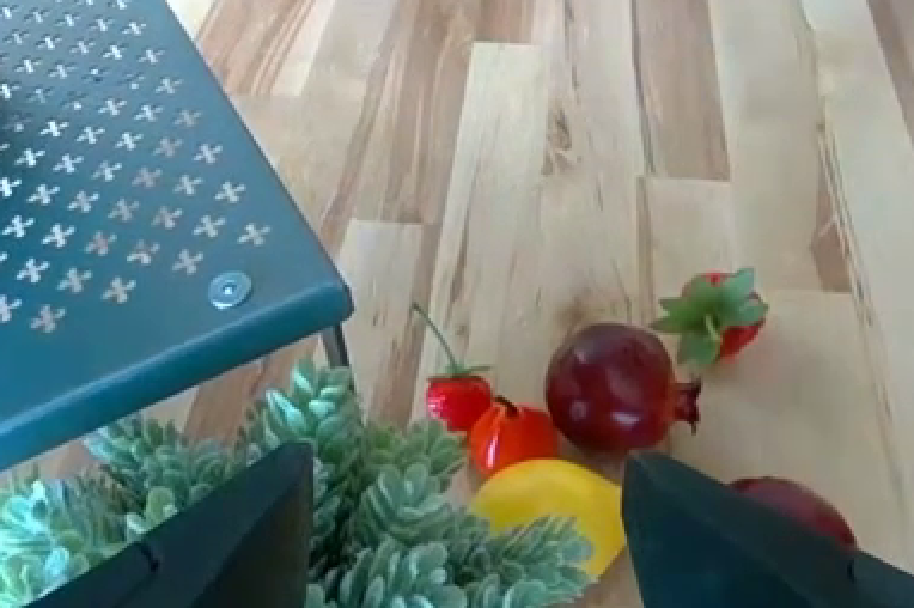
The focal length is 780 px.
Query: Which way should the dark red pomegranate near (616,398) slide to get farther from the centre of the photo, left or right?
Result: right
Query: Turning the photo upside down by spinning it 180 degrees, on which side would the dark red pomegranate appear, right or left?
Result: left
